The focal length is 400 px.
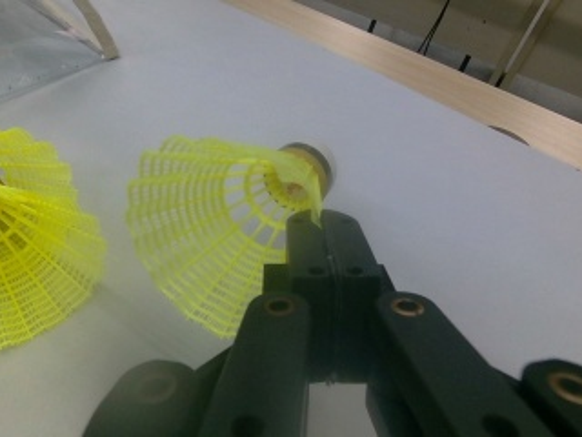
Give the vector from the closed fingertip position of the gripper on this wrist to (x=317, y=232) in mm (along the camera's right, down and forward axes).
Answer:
(0, -3, -9)

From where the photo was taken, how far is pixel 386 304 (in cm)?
7.2

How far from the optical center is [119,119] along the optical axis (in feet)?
0.788

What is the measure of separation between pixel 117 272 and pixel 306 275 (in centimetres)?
12.2

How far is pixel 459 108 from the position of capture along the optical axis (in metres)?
0.328

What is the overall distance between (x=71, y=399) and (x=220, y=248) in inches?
2.98

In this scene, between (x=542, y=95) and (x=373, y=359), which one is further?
(x=542, y=95)

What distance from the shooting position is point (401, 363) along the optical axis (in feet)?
0.199

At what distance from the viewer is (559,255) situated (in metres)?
0.207

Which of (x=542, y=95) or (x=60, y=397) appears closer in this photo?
(x=60, y=397)

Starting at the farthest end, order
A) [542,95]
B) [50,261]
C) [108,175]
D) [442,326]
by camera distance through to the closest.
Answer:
1. [542,95]
2. [108,175]
3. [50,261]
4. [442,326]

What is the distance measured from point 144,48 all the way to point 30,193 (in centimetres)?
18.9

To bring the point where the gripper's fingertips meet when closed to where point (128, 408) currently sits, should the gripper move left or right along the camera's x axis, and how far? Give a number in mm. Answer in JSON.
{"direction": "left", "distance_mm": 28}

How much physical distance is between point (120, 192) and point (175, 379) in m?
0.168

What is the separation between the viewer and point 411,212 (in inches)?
8.51

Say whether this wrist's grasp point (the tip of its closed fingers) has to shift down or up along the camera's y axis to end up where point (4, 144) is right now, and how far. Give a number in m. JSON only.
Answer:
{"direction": "up", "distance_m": 0.035}

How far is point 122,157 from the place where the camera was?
0.719 feet

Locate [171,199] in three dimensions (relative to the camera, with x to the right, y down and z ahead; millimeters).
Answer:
(-47, -8, 156)

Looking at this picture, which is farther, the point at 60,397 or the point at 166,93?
the point at 166,93

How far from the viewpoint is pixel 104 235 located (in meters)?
0.184

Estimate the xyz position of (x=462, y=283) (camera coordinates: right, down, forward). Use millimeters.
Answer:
(82, 31, 190)

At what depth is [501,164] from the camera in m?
0.251

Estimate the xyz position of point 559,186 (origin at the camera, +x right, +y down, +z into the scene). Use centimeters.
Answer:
(16.4, -2.0, 24.3)

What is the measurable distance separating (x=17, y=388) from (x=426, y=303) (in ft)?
0.480

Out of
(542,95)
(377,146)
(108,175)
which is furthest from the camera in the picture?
(542,95)

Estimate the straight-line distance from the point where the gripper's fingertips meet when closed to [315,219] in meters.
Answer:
0.007

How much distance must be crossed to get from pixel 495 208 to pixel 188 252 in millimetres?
171
